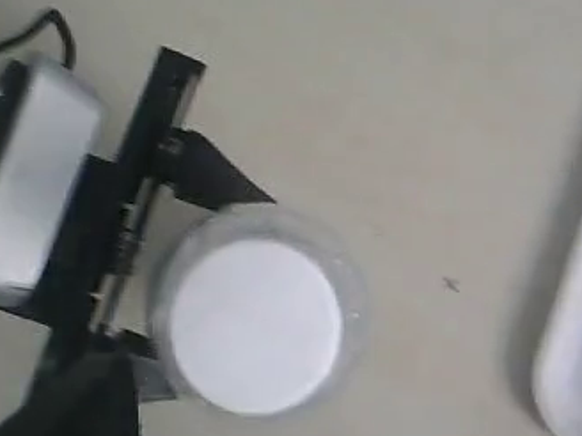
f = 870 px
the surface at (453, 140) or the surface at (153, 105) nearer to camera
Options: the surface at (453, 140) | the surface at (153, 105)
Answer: the surface at (153, 105)
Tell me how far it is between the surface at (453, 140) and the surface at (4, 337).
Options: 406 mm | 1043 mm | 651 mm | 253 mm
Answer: 253 mm
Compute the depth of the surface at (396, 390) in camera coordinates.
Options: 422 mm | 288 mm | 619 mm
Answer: 422 mm
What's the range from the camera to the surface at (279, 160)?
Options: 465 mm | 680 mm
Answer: 465 mm
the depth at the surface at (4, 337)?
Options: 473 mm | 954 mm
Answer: 473 mm
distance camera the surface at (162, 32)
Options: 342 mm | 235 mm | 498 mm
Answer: 498 mm
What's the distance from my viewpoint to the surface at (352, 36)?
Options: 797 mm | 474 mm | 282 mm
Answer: 474 mm
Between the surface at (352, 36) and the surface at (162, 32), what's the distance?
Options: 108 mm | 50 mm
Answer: 108 mm
